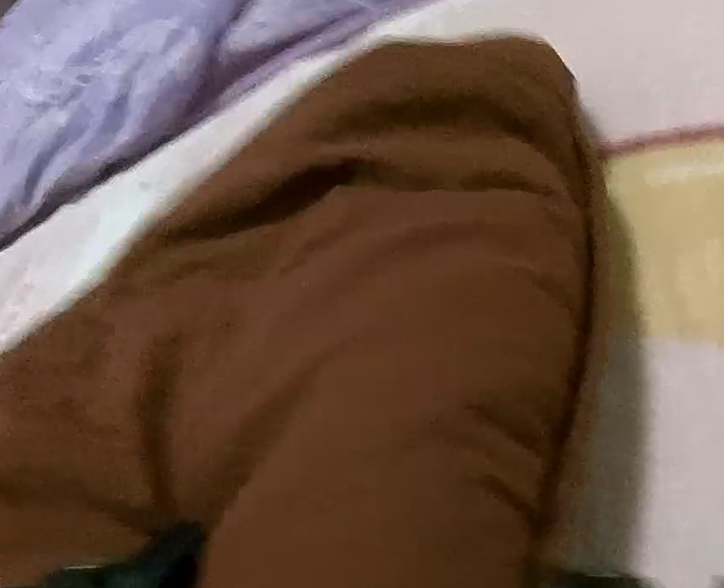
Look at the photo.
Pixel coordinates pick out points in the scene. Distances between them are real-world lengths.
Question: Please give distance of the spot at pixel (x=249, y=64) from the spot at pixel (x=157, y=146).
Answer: approximately 4.3 in

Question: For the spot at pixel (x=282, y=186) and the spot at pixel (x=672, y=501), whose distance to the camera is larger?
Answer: the spot at pixel (x=282, y=186)

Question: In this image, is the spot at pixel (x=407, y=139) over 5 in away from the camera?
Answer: yes

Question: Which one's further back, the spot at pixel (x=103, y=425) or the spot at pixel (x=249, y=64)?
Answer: the spot at pixel (x=249, y=64)

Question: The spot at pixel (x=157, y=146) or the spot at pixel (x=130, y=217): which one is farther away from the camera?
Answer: the spot at pixel (x=157, y=146)

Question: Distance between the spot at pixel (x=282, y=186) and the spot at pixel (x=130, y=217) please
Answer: approximately 11.3 in

